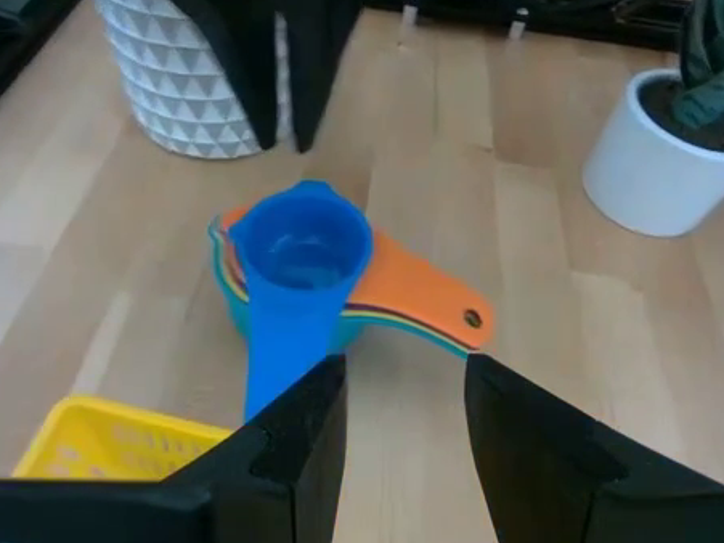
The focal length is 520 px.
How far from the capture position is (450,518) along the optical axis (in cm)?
25.2

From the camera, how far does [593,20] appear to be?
1.700 ft

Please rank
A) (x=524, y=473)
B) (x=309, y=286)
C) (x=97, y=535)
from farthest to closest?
(x=309, y=286) > (x=524, y=473) > (x=97, y=535)

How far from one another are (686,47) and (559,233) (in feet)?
0.441

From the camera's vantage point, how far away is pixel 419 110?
0.445 meters

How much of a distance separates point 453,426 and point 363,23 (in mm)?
418

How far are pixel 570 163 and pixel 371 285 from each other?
0.246 m

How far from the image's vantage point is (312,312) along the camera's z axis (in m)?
0.249

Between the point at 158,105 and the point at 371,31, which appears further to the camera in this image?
the point at 371,31

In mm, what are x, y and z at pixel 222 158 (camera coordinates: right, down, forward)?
(-102, -82, 380)

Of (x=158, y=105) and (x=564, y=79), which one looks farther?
(x=564, y=79)

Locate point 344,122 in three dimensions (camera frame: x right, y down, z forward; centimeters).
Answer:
(-1.5, -12.1, 42.6)

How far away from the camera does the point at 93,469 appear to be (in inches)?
8.77

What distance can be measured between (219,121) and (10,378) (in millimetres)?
200

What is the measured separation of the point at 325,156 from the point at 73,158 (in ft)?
0.595

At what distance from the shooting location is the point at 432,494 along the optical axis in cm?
25.9

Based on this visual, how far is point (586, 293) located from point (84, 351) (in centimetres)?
31.2

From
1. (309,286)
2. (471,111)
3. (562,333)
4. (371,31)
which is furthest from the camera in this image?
(371,31)

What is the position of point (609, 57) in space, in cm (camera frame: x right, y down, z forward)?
(24.5, -21.3, 52.1)

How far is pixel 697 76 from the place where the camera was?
312 millimetres

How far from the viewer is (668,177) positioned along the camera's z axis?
33.2 cm

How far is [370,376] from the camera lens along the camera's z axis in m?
0.296

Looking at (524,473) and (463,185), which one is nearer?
(524,473)
